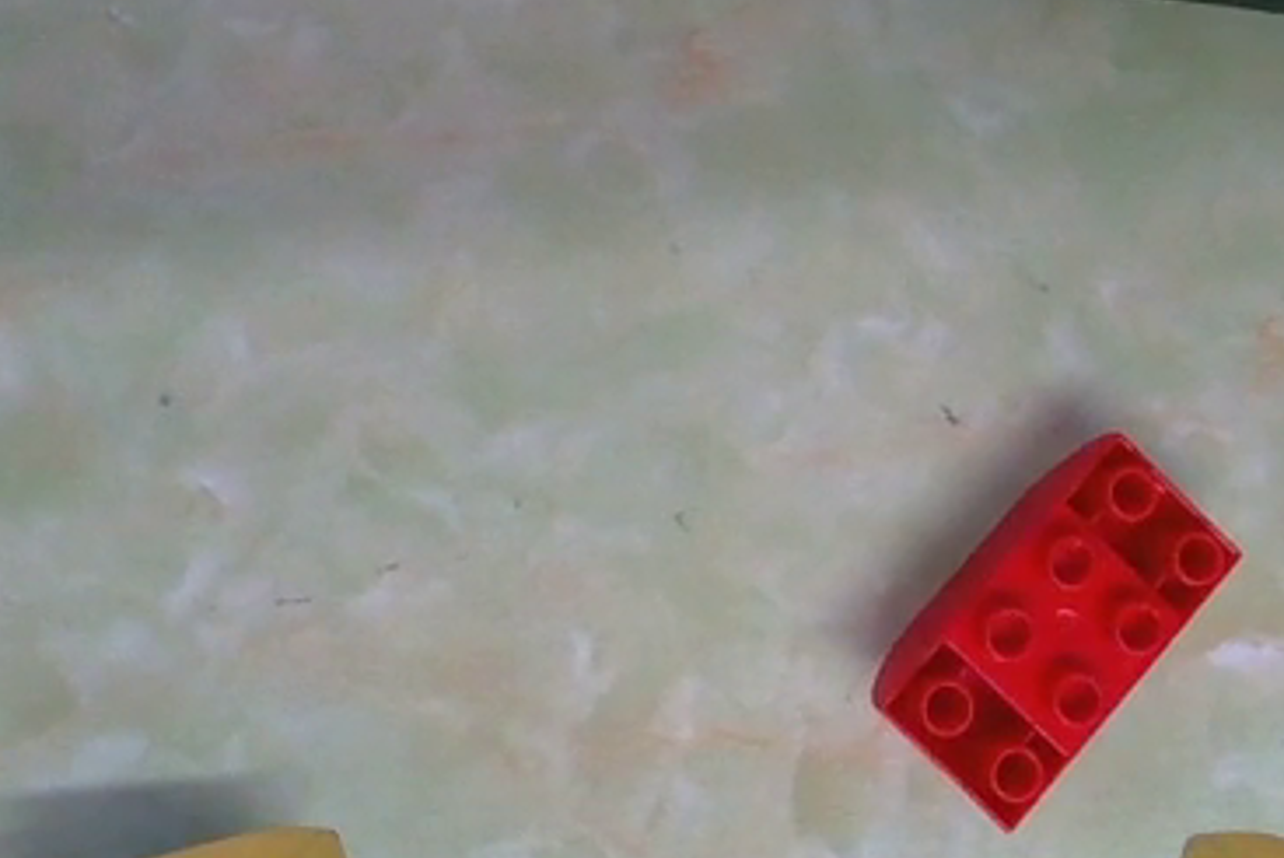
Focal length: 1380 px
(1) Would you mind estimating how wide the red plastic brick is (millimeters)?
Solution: Something like 36 millimeters.
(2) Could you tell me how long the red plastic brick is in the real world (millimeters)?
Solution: Looks like 63 millimeters.
